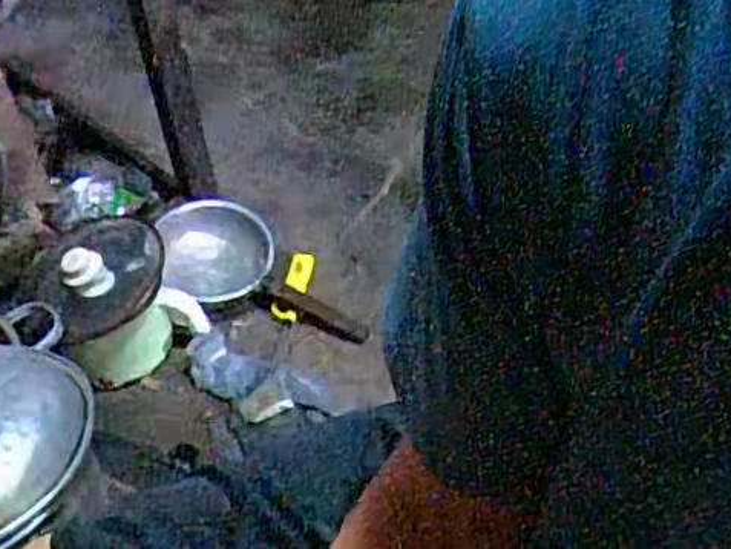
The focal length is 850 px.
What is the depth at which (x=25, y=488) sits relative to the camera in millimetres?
747

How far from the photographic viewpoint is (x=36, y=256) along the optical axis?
48.89 inches

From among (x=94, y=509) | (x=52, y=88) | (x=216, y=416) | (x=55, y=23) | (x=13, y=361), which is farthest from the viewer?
(x=52, y=88)

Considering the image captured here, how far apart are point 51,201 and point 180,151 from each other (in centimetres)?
24.2

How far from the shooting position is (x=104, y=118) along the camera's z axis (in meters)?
1.553

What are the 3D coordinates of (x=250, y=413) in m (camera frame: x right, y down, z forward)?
(-0.157, 0.189, 1.167)

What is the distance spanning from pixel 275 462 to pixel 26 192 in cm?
77.2

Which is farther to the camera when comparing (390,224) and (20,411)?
(390,224)

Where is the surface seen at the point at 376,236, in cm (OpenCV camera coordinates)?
(1.8, -6.5, 147.9)

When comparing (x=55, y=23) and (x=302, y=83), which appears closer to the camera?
(x=55, y=23)

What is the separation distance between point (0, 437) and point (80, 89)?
0.884 metres

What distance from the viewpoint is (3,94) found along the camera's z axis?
1.290 metres

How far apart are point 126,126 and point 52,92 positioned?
5.67 inches

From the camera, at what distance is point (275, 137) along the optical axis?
5.186 feet

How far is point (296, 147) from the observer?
162.2 cm

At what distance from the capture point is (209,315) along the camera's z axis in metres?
1.287

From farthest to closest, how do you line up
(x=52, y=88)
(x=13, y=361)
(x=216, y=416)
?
(x=52, y=88)
(x=216, y=416)
(x=13, y=361)

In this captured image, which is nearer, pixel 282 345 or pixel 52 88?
pixel 282 345

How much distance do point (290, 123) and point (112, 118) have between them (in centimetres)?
31.8

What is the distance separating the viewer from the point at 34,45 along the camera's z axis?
4.402 ft

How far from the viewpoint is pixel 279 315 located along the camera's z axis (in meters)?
1.306

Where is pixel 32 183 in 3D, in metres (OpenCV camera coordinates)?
(-0.569, -0.156, 1.481)

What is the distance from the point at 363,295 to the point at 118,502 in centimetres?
59.8
